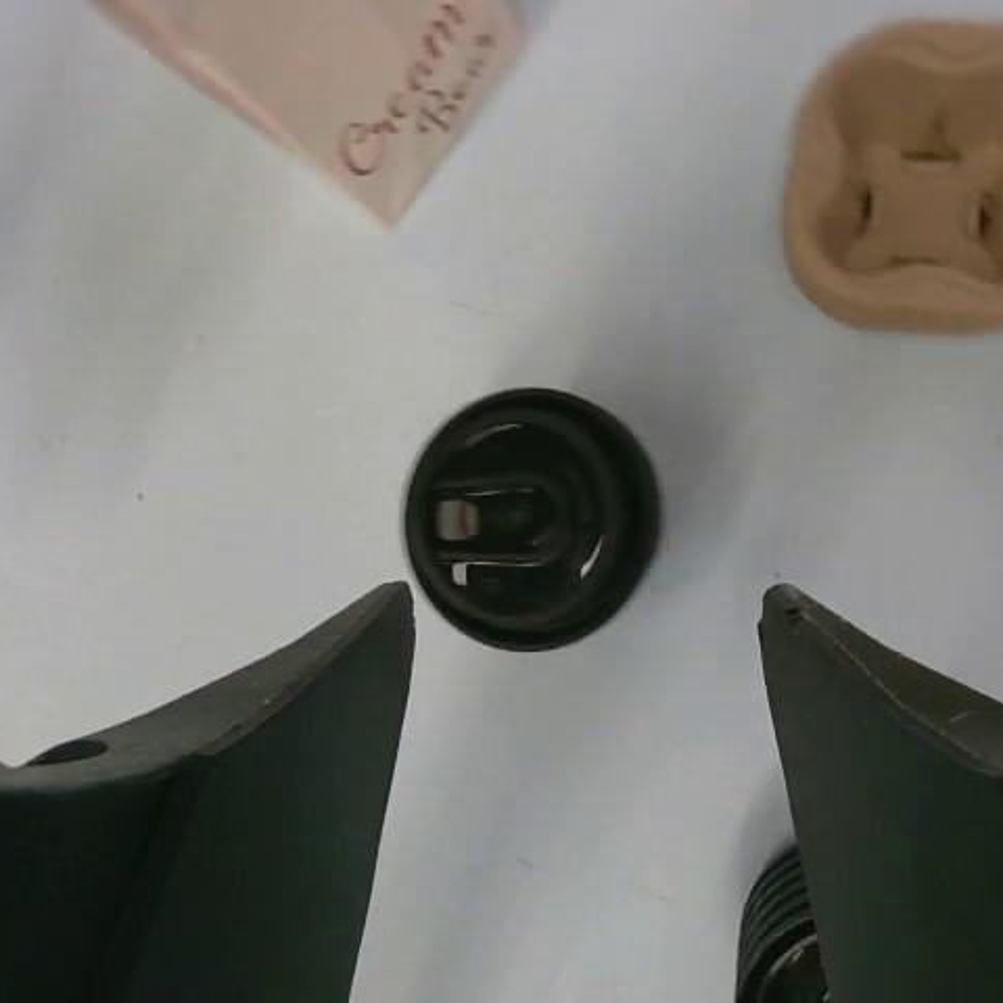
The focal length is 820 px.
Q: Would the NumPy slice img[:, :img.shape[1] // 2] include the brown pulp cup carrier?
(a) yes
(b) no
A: b
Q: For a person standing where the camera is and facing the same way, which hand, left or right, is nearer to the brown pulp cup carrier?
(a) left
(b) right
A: b
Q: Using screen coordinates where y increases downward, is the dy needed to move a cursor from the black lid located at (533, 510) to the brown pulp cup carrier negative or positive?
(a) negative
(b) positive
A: a
